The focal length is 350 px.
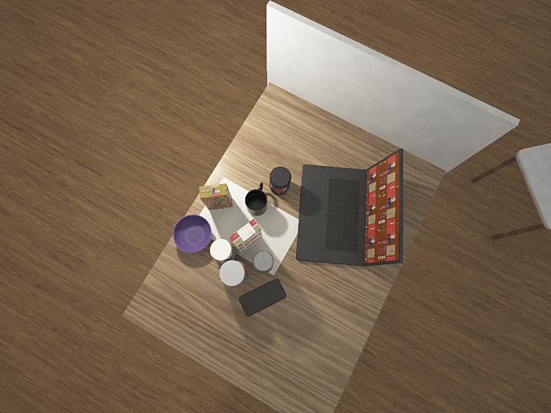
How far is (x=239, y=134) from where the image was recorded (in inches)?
52.54

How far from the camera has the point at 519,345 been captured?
6.720 ft

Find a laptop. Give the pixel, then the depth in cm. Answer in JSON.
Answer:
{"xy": [352, 214], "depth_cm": 125.5}

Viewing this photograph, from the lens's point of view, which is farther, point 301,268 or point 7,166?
point 7,166

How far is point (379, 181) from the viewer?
1.188 m

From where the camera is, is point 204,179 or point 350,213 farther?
point 204,179

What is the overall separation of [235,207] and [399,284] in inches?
52.03

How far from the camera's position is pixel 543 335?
206.3 centimetres

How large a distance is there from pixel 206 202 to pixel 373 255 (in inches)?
22.79

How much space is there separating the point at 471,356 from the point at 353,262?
4.484 feet

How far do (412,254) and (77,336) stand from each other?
204.9 centimetres

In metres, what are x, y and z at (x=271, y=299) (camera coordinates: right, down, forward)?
(-0.015, 0.316, 1.185)

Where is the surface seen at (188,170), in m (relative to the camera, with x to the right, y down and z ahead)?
(-0.565, -0.234, 2.265)

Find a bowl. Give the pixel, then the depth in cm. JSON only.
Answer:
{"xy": [192, 233], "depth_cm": 123.7}

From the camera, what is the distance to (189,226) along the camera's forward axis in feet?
4.077

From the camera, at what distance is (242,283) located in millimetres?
1107

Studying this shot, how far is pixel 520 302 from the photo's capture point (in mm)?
2106

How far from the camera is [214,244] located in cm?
111.3

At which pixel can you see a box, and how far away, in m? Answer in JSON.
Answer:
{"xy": [246, 236], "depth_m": 1.054}

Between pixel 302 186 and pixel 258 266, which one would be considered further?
pixel 302 186
